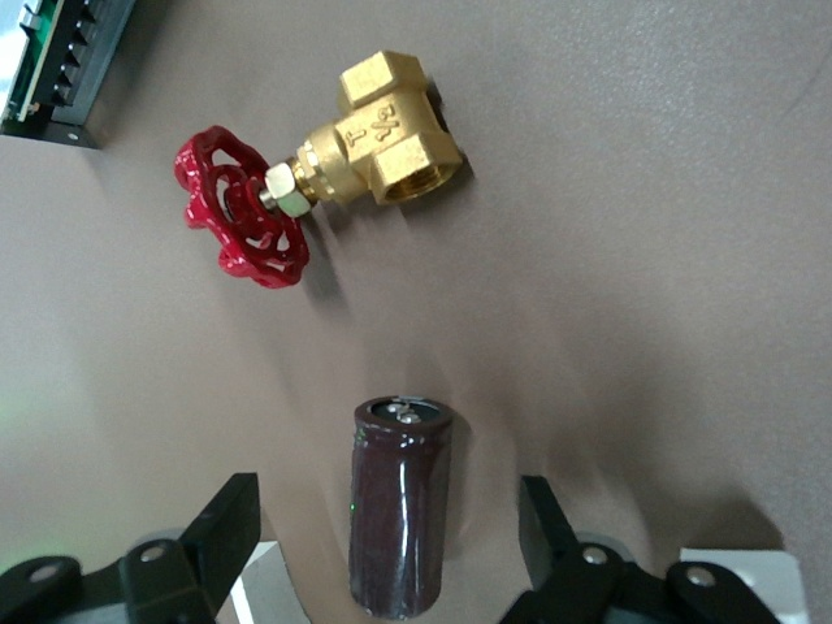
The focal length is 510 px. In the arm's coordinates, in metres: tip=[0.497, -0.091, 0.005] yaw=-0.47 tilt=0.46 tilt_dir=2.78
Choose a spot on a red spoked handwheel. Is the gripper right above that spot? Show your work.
Red spoked handwheel: pixel (264, 250)
Going straight down, the gripper lands at: (388, 508)
Gap right in the picture ≈ -0.027 m
Gap up in the picture ≈ 0.084 m
Picture right, in the arm's axes = (cos(yaw), sin(yaw)) = (cos(-0.47), sin(-0.47)) = (0.892, -0.453)
Picture up, in the arm's axes = (-sin(yaw), cos(yaw)) = (0.453, 0.892)
Move = gap right × picture right + gap up × picture up = -0.027 × (0.892, -0.453) + 0.084 × (0.453, 0.892) = (0.014, 0.087) m
New position = tip + move = (0.497, -0.091) + (0.014, 0.087) = (0.511, -0.004) m
Length of the move = √(0.014² + 0.087²) = 0.088 m
Lined up (within 0.02 m)? 0.088 ≥ 0.02, so no
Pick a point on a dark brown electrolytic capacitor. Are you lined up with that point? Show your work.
Dark brown electrolytic capacitor: pixel (403, 432)
Going straight down, the gripper lands at: (388, 508)
Gap right in the picture ≈ 0.013 m
Gap up in the picture ≈ 0.031 m
Picture right, in the arm's axes = (cos(yaw), sin(yaw)) = (cos(-0.47), sin(-0.47)) = (0.892, -0.453)
Picture up, in the arm's axes = (-sin(yaw), cos(yaw)) = (0.453, 0.892)
Move = gap right × picture right + gap up × picture up = 0.013 × (0.892, -0.453) + 0.031 × (0.453, 0.892) = (0.026, 0.022) m
New position = tip + move = (0.497, -0.091) + (0.026, 0.022) = (0.523, -0.069) m
Length of the move = √(0.026² + 0.022²) = 0.034 m
Lined up (within 0.02 m)? 0.034 ≥ 0.02, so no
